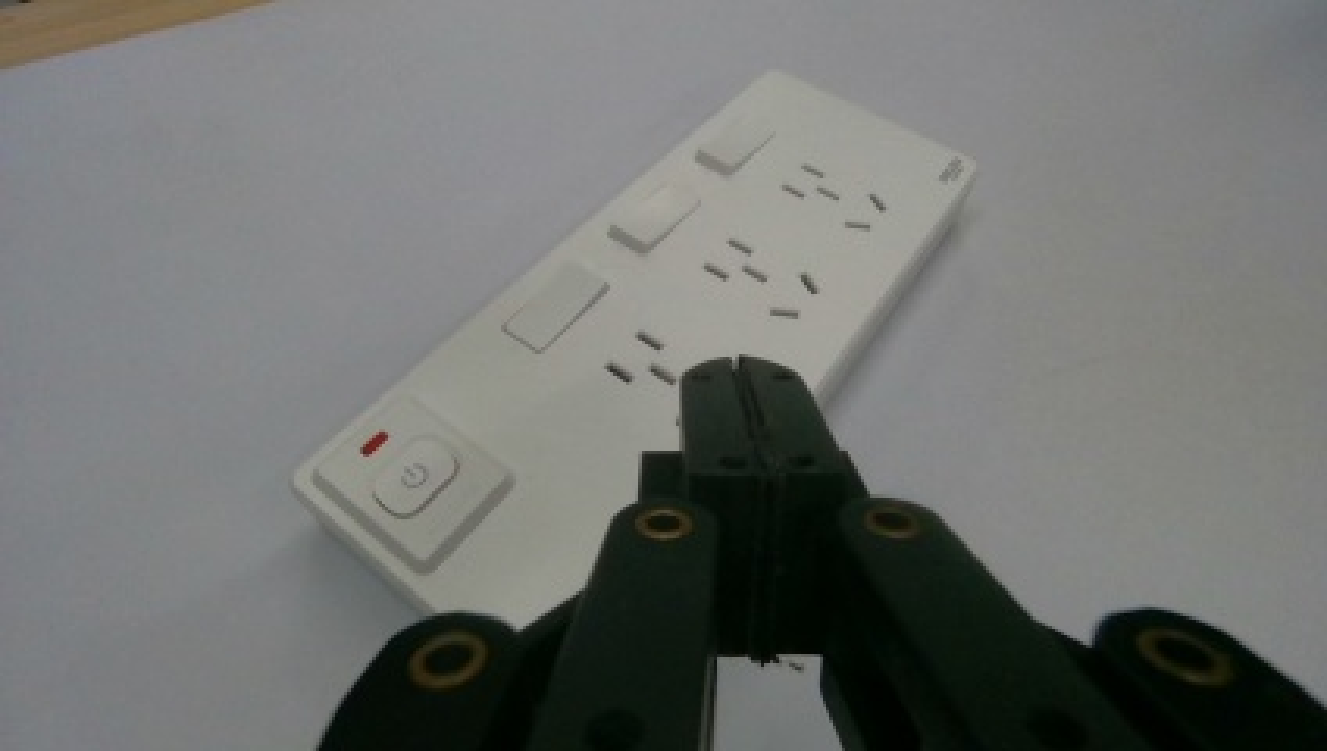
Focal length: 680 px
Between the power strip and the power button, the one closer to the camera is the power button.
